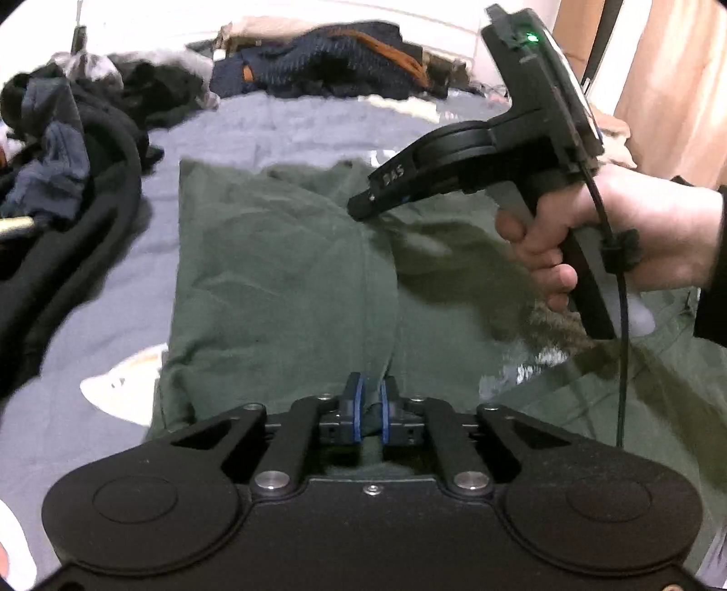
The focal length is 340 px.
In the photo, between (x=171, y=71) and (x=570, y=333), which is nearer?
(x=570, y=333)

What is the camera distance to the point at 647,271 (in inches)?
5.57

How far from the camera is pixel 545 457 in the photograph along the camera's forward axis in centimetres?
6.2

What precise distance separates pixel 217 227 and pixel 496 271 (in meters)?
0.201

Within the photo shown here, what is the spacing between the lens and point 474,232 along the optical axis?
0.290 metres

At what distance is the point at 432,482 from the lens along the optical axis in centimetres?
6.1

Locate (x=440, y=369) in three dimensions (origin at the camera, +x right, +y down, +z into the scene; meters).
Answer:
(0.036, 0.037, 0.175)

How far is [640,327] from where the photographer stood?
144mm

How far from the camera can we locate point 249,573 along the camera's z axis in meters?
0.035

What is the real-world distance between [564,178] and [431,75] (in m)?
0.923

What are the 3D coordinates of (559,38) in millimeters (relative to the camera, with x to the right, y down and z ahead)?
(1080, -1511, 1294)

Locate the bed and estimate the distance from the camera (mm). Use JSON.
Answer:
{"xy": [318, 123], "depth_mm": 471}

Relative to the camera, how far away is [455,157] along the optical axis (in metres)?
0.139

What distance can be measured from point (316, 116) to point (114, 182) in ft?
1.258

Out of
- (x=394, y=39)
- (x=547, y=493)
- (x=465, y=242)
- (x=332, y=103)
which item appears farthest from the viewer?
(x=394, y=39)

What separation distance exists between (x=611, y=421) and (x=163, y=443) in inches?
8.76

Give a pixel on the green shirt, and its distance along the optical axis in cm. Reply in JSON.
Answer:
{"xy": [273, 264], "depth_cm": 20.1}

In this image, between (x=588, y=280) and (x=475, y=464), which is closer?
(x=475, y=464)

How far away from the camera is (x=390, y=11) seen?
115.5 centimetres
